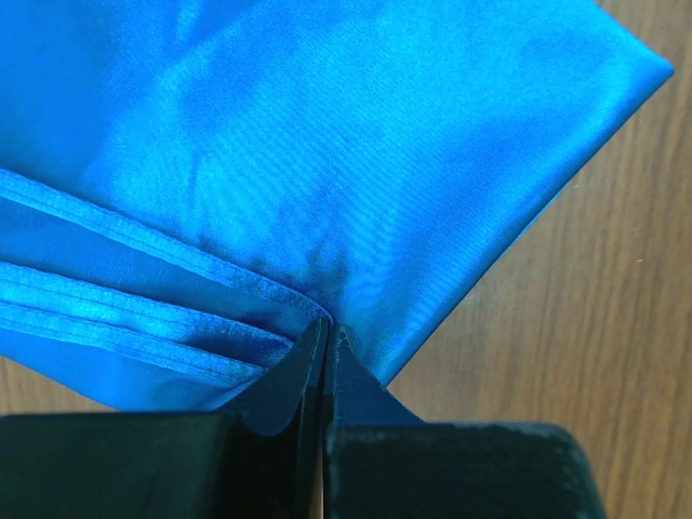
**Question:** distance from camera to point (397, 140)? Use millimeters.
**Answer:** about 136 mm

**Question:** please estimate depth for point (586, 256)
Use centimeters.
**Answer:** about 14.4 cm

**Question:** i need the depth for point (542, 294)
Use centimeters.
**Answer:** about 14.8 cm

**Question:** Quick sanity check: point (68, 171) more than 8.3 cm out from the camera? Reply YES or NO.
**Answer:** YES

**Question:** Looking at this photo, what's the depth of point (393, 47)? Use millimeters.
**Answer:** about 129 mm

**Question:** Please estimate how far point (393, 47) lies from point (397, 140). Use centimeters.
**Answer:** about 2.8 cm

